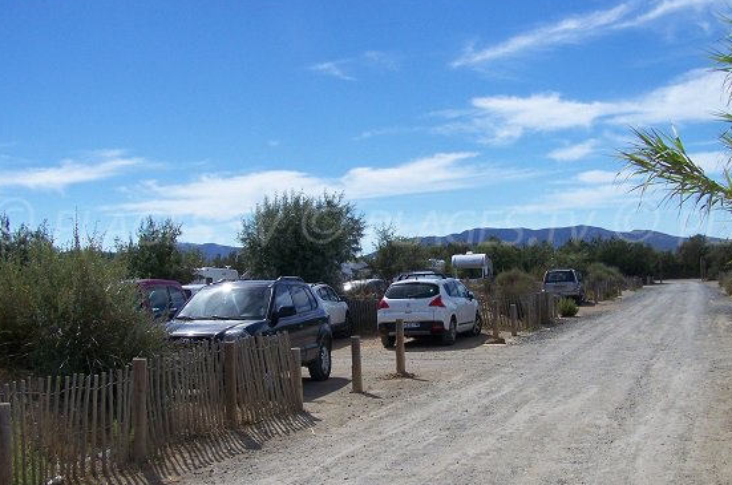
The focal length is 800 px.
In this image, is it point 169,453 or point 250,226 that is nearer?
point 169,453

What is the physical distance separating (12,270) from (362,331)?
1580 cm

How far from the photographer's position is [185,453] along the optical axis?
8.30m

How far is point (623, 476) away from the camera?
269 inches

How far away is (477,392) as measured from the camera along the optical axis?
11.8m

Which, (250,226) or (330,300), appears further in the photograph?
(250,226)

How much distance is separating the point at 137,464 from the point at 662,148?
559cm

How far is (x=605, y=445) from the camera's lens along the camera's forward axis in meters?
8.01

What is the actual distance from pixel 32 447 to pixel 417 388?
6825mm

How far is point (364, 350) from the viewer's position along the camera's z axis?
19927mm

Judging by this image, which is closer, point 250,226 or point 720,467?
point 720,467

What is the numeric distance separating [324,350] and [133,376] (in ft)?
19.6

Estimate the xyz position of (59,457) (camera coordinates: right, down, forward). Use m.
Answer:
(-2.74, 1.92, 7.12)

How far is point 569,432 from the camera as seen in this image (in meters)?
8.70

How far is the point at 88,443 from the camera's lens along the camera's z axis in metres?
7.53

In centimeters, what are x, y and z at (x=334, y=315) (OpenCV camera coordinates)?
(-91, 209, 2290)

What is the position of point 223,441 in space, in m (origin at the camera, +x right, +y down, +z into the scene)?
(-1.58, 2.22, 8.89)

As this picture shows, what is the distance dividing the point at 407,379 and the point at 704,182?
889 centimetres

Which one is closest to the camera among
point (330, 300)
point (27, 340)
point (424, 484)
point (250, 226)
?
point (424, 484)

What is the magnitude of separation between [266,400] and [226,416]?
721 millimetres

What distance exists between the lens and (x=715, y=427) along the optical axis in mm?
8863

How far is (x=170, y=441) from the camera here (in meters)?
8.42

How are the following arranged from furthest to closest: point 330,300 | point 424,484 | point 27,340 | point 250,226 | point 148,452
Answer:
point 250,226 → point 330,300 → point 27,340 → point 148,452 → point 424,484
